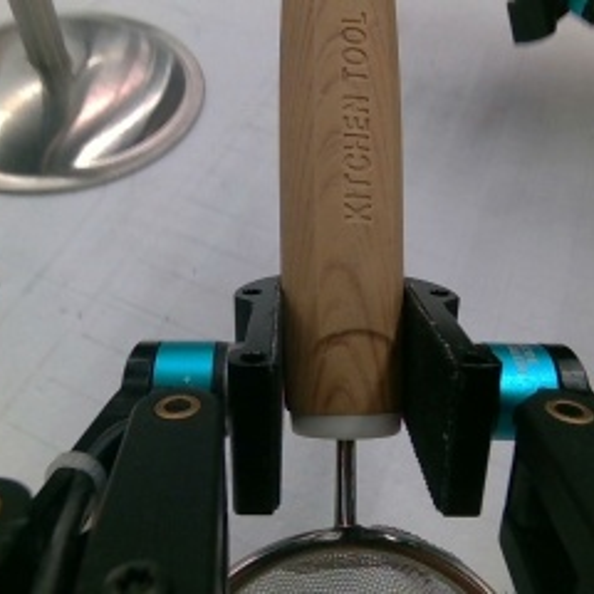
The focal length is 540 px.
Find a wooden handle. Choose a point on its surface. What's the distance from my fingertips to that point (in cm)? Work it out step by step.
Where the fingertips would meet: at (335, 332), depth: about 11.4 cm
Wooden handle: at (337, 127), depth: about 8.7 cm
Forward = object depth - fingertip depth = 8.7 - 11.4 = -2.7 cm
Right of the fingertips: about -0.2 cm
Down from the fingertips: about -3.5 cm
Total distance = sqrt(forward^2 + right^2 + down^2) = sqrt((-2.7)^2 + (-0.2)^2 + (-3.5)^2) = 4.4 cm
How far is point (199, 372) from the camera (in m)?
0.075
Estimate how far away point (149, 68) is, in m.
0.288
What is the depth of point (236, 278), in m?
0.221
